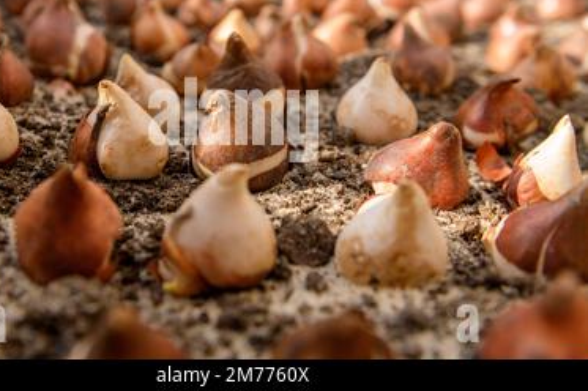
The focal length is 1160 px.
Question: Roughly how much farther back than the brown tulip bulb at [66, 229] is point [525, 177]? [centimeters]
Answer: It's 8.0 cm deeper.

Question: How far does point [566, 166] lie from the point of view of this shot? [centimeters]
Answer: It's roughly 48.7 cm from the lens.

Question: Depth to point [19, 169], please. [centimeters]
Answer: About 51.0 cm from the camera.

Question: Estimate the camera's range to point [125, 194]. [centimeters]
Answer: Approximately 49.9 cm.

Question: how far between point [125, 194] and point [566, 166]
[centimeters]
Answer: It comes to 18.8 cm.

